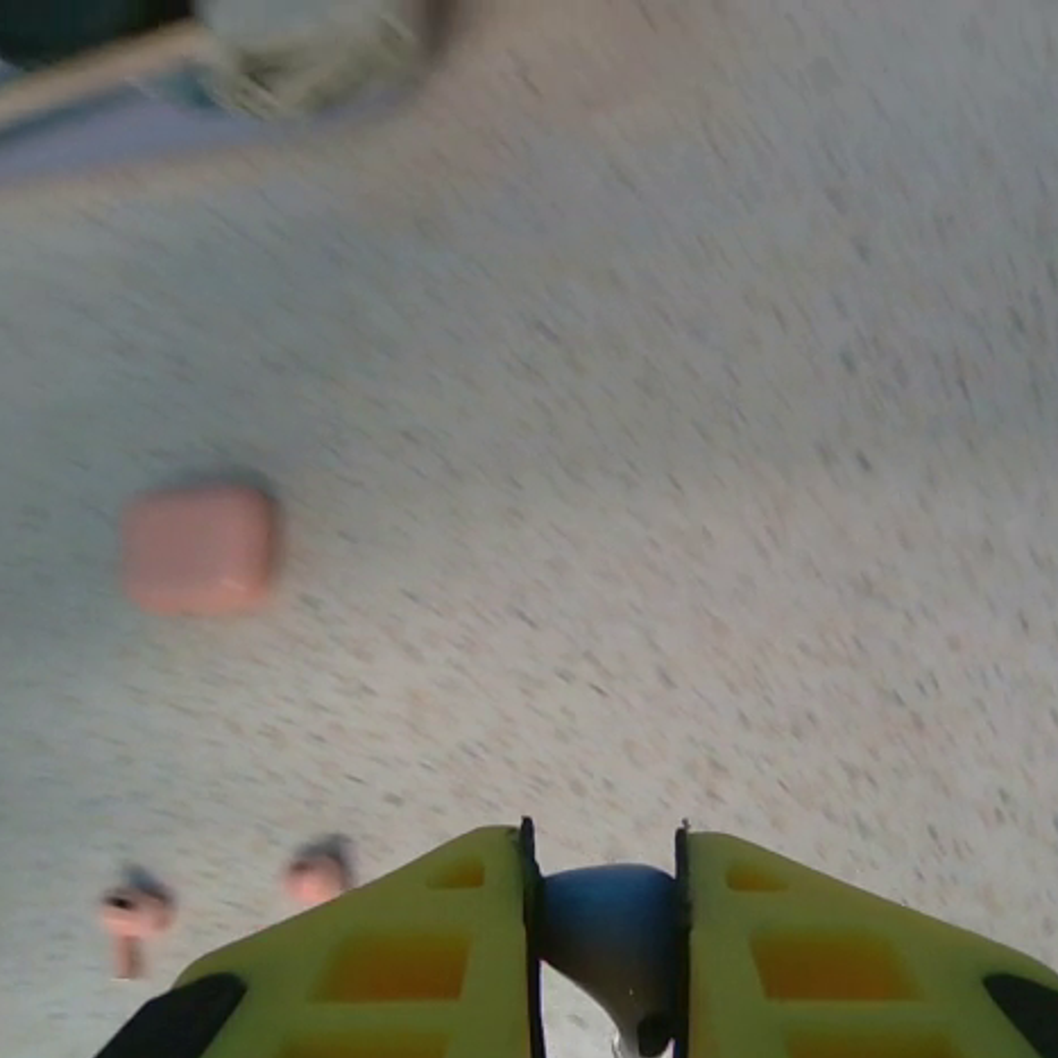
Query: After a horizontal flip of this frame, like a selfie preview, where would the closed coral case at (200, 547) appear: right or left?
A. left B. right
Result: B. right
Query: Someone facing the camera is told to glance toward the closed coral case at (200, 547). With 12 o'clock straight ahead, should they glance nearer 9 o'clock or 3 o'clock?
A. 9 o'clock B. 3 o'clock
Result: B. 3 o'clock
